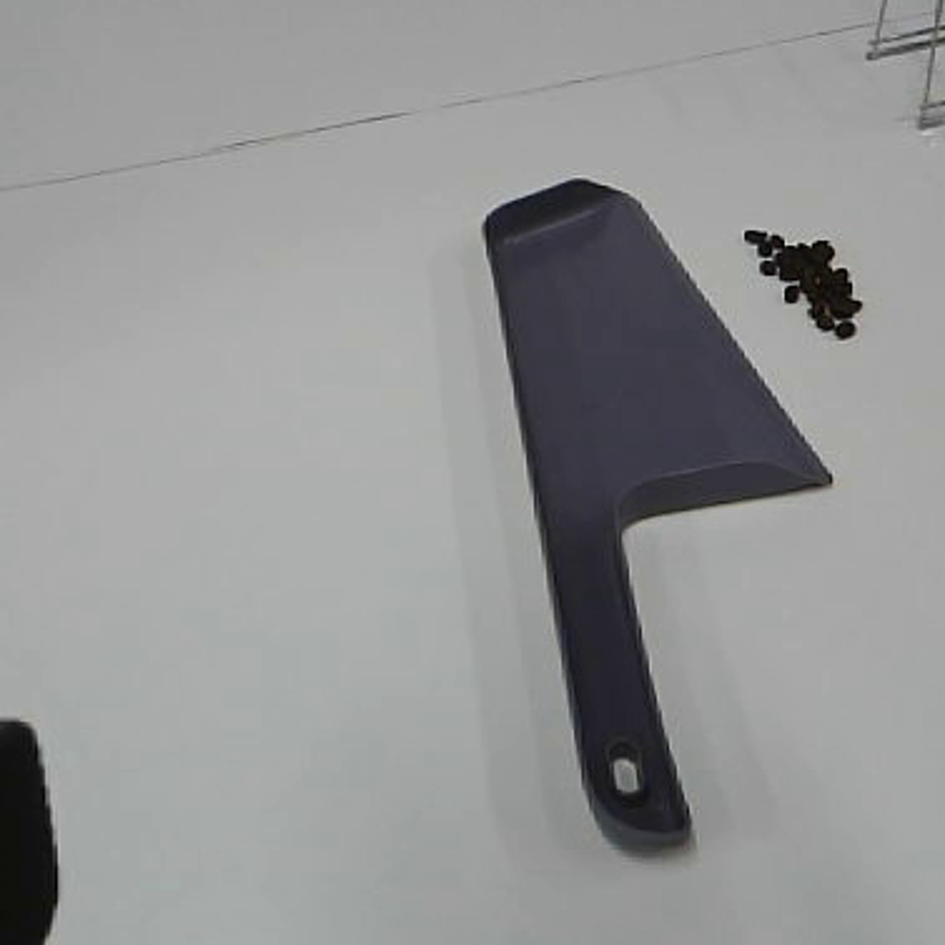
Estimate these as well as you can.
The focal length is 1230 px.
Operator: Left or right: which way must the jaws travel to line up with the dustpan at [630, 404]? Answer in a sentence.
Robot: Pretty sure it's right.
Operator: If I'm looking through this camera, how far away is the dustpan at [630, 404]? Round it. Answer in a sentence.
Robot: It's roughly 53cm from the lens.
